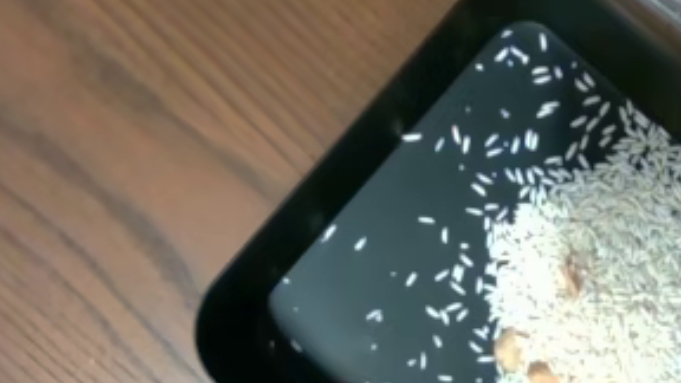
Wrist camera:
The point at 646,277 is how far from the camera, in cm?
Roughly 28.0 cm.

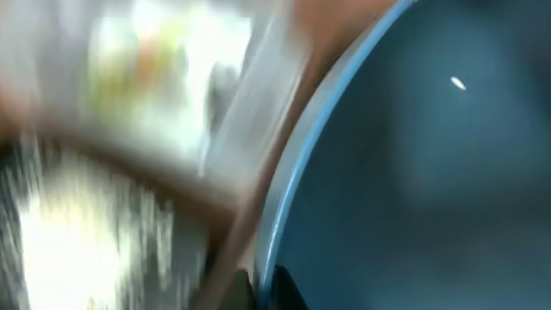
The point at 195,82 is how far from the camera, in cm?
Roughly 35.4 cm.

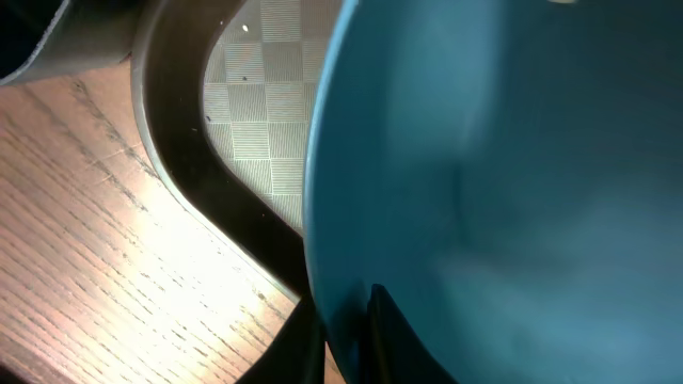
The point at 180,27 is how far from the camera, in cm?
Roughly 10.1 cm.

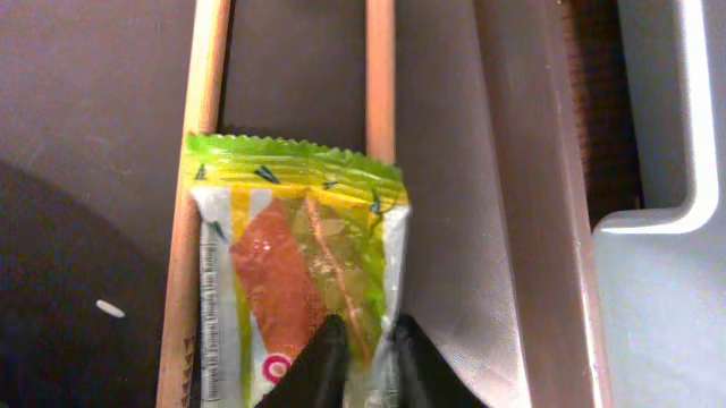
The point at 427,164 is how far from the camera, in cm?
Roughly 9.9 cm.

